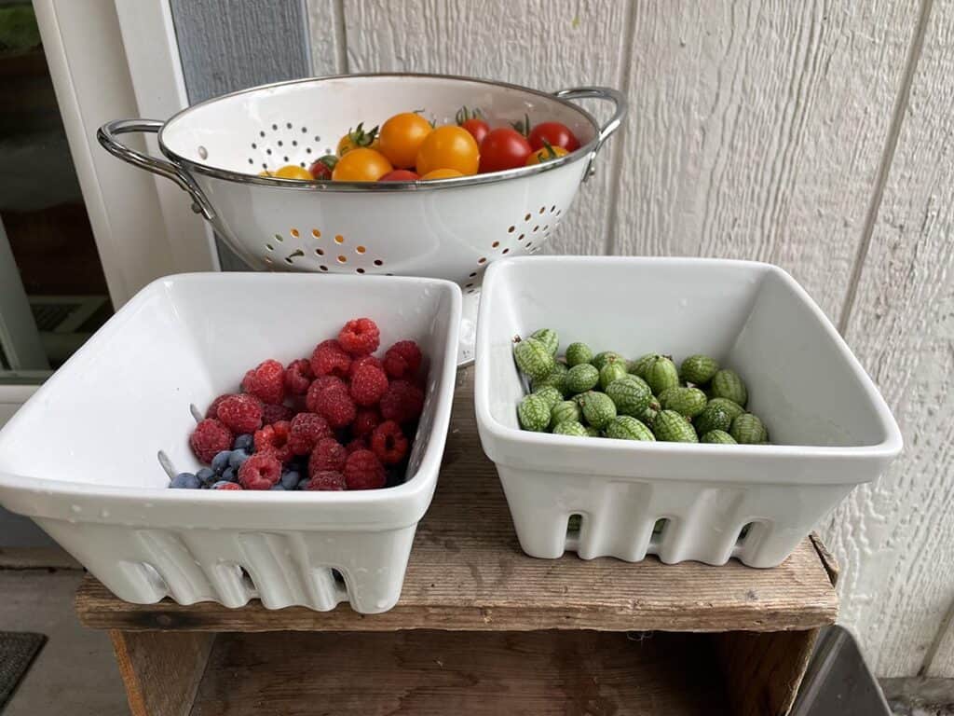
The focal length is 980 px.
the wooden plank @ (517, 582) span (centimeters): 30.1
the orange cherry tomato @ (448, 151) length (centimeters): 2.9
